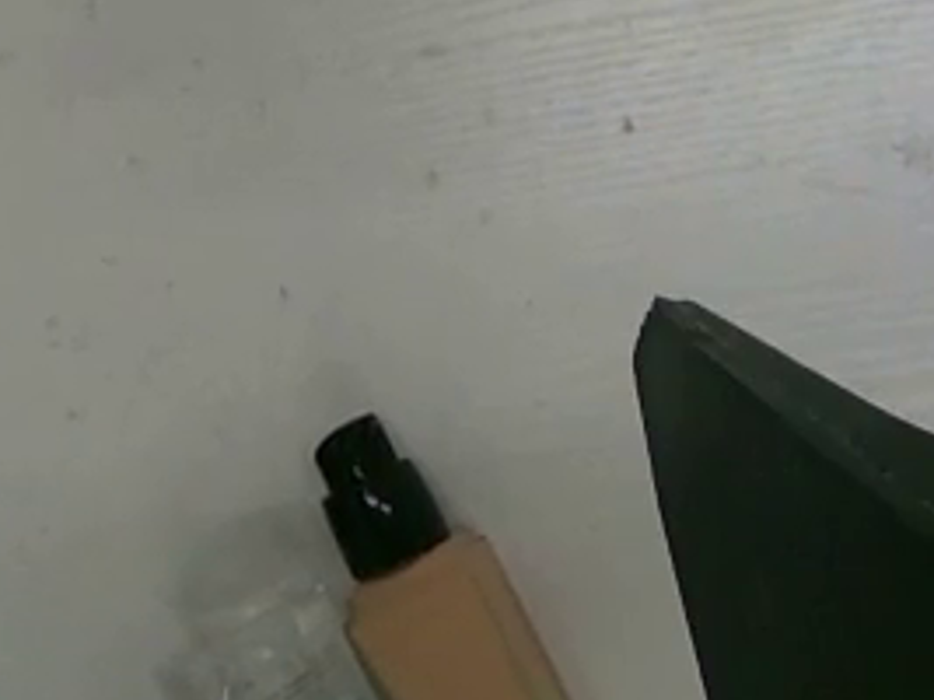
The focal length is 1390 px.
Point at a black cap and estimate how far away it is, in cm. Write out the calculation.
Position in the image: (369, 491)
Opposite edges: (339, 427), (406, 562)
Span in pixels = sqrt((406 - 339)^2 + (562 - 427)^2) = 151 px
Physical span ≈ 3.1 cm
Depth = focal length * physical span / span in pixels = 1390 * 3.1 / 151 = 28.5 cm
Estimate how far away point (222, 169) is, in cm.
32.9
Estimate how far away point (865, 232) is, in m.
0.296
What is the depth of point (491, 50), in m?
0.317
